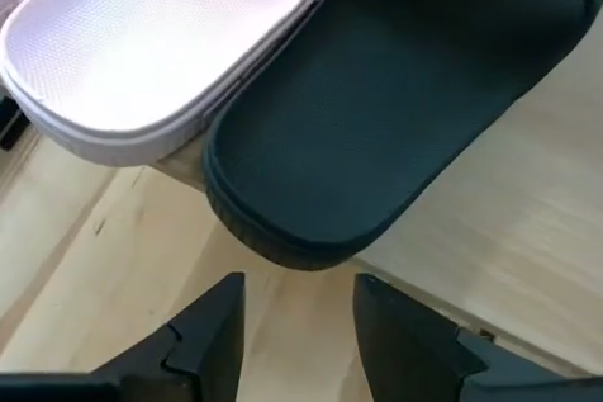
lateral/vertical alignment correction for the shelved black slide seen at column 394, row 131
That's 4 centimeters to the right and 4 centimeters up.
What forward distance along the gripper's axis separates the fingertips from the shelved black slide seen at column 394, row 131?
Something like 6 centimeters.
